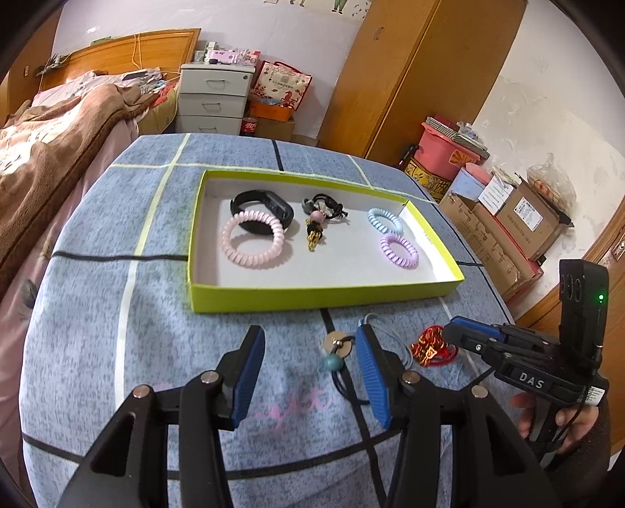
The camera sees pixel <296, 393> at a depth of 14 centimetres.
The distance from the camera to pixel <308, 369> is 16 centimetres.
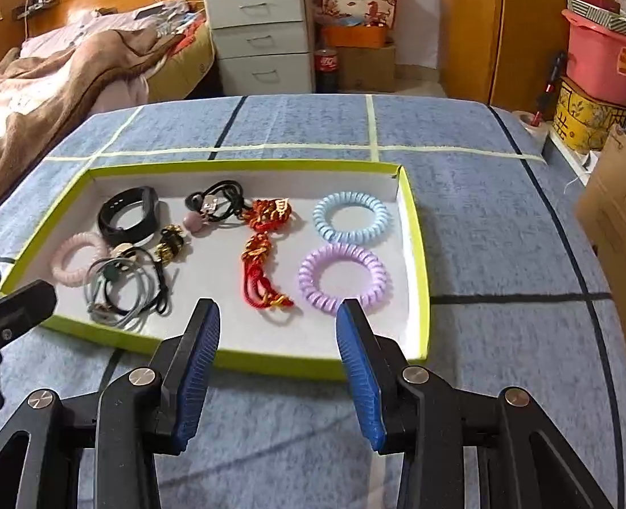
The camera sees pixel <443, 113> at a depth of 36 centimetres.
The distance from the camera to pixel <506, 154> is 30 centimetres.
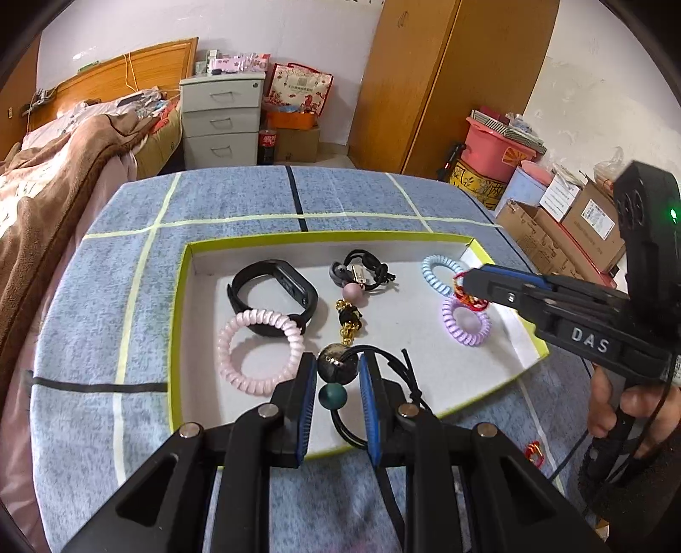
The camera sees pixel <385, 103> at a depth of 105 centimetres.
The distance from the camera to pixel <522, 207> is 64 centimetres.
